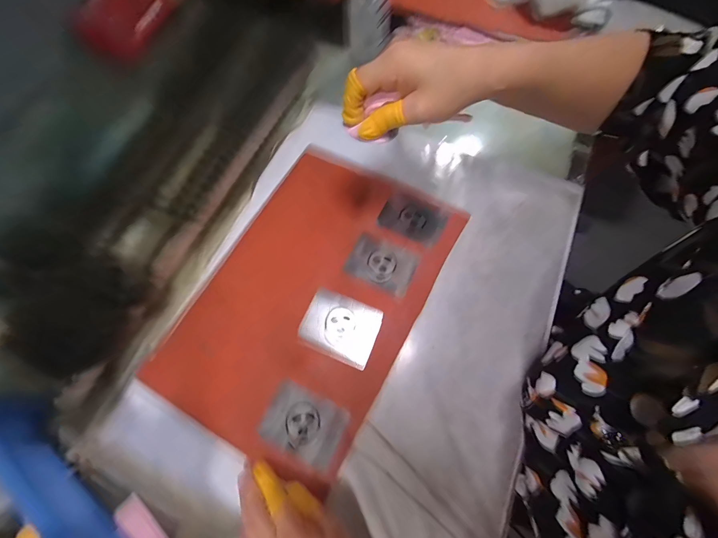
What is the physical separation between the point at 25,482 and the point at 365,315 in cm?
33.9

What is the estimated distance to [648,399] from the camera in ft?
0.627

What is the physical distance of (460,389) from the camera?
1.128 feet

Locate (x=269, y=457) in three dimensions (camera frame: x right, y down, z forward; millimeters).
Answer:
(-94, 198, 320)

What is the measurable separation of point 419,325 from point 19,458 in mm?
404

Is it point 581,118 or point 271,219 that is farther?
point 271,219

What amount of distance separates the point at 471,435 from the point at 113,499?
389 millimetres

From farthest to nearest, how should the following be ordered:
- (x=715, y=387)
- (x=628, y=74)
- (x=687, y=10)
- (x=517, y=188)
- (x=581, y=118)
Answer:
(x=687, y=10), (x=517, y=188), (x=581, y=118), (x=628, y=74), (x=715, y=387)

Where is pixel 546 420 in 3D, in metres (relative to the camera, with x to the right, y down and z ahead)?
(0.147, 0.118, 0.238)

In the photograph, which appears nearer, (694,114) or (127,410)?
(694,114)

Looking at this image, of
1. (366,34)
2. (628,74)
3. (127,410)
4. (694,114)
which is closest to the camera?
(694,114)

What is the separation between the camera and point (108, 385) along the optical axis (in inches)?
14.74

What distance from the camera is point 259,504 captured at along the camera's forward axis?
29.3cm

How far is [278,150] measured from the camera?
47.7 cm

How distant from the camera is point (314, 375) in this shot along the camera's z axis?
0.354 metres

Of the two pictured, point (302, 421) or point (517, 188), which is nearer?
point (302, 421)

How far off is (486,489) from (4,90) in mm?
795

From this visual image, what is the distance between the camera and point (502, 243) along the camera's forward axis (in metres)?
0.406

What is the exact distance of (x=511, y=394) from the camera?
0.337m

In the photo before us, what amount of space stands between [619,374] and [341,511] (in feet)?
0.920

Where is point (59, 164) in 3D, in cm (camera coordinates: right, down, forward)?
(-46.3, -16.2, 47.0)

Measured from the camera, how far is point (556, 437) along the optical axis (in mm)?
226

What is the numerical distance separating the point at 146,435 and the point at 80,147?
45.9 centimetres
